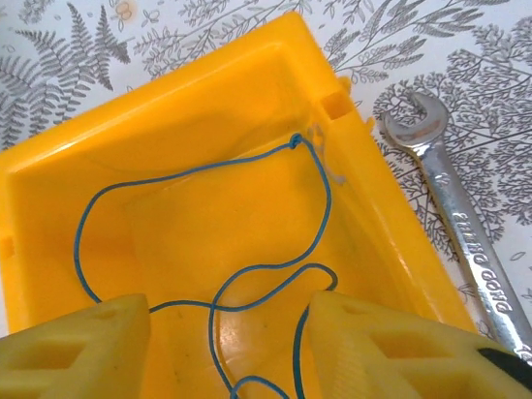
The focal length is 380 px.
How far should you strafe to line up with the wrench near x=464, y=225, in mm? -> 98 mm to the right.
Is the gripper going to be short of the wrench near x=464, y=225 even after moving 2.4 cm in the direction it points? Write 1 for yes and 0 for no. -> 1
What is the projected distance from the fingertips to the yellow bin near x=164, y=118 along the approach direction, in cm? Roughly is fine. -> ~6 cm.
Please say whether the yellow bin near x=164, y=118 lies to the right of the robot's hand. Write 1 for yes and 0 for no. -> 0
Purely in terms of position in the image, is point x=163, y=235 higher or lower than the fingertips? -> Higher.
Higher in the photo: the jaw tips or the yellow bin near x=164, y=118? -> The yellow bin near x=164, y=118.
